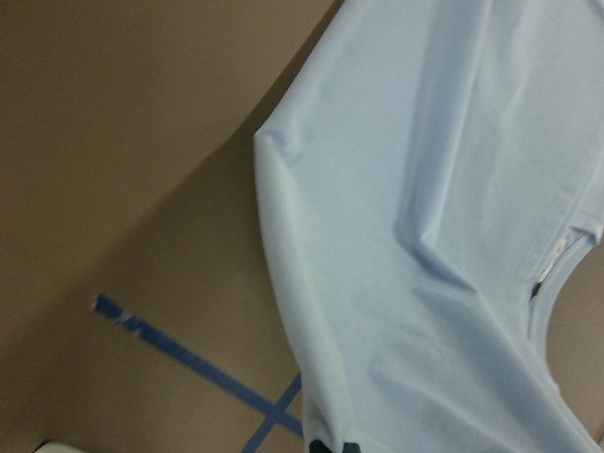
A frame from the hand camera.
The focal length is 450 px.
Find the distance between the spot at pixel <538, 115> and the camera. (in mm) ~407 millimeters
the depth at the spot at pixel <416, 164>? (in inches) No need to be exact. ~14 inches
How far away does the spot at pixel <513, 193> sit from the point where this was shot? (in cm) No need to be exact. ~41 centimeters
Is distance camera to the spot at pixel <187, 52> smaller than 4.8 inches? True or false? false
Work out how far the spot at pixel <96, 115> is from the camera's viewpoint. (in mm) ~264 millimeters
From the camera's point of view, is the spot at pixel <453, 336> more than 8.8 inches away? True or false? true
